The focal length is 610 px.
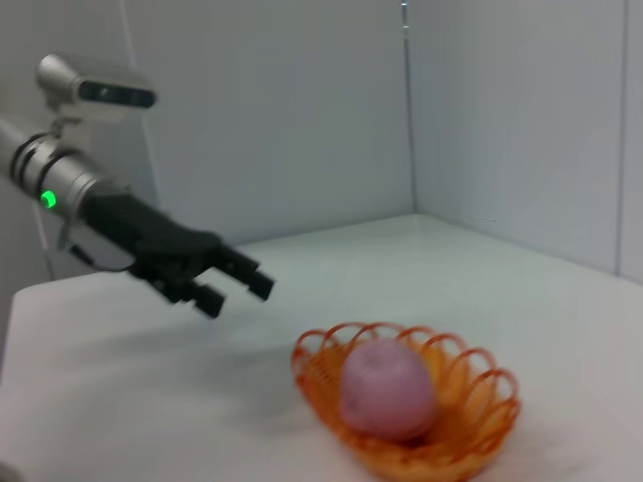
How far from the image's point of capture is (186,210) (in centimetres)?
86.8

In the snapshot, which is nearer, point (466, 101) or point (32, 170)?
point (32, 170)

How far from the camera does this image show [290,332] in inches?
22.63

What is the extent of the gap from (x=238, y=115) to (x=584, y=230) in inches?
18.80

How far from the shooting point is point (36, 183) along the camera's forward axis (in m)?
0.521

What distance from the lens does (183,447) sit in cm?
41.1

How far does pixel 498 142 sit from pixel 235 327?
0.416 metres

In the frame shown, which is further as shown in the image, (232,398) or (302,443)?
(232,398)

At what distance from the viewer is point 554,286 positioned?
630 mm

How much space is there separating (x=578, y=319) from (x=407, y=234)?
0.351 metres

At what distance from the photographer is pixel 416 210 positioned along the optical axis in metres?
1.001

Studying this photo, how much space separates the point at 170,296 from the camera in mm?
489

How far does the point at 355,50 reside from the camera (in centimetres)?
89.9

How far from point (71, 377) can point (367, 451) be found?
310 millimetres

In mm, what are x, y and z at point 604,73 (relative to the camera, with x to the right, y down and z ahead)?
(274, -168, 610)

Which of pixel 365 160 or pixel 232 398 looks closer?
pixel 232 398

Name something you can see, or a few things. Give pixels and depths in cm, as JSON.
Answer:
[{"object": "basket", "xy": [472, 433], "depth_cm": 37.0}, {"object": "peach", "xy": [387, 390], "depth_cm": 35.5}]

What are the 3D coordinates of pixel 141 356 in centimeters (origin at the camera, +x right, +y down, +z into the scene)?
(-16.9, 10.4, 55.3)
